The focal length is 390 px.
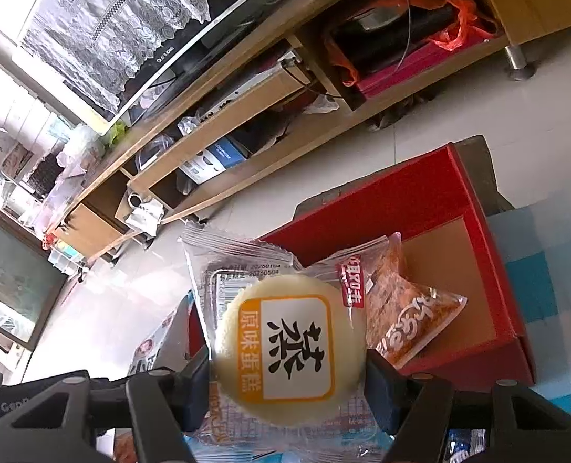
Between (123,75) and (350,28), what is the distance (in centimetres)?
72.2

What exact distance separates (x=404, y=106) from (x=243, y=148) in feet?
1.50

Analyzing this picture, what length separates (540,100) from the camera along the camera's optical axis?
66.6cm

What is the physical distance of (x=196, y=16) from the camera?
918mm

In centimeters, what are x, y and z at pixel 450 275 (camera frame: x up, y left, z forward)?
(-3.3, -13.2, 29.2)

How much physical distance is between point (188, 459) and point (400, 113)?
1002 millimetres

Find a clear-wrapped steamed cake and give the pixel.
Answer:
(290, 346)

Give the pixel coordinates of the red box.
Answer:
[484,268]

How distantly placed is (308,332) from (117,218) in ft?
4.70

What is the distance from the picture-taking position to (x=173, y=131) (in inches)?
40.57

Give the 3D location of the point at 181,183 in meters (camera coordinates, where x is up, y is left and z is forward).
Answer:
(0.162, 0.344, 1.268)

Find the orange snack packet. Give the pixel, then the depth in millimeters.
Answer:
(400, 315), 261 millimeters

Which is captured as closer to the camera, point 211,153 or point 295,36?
point 295,36

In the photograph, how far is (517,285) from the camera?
24.4 centimetres

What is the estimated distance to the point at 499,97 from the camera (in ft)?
2.47

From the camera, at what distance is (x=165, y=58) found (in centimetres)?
103.8

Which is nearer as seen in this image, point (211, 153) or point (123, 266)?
point (211, 153)

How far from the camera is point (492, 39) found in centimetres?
66.1

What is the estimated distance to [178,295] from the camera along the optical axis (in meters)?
1.19

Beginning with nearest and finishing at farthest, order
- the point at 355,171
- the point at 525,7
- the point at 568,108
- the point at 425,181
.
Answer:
the point at 425,181, the point at 525,7, the point at 568,108, the point at 355,171
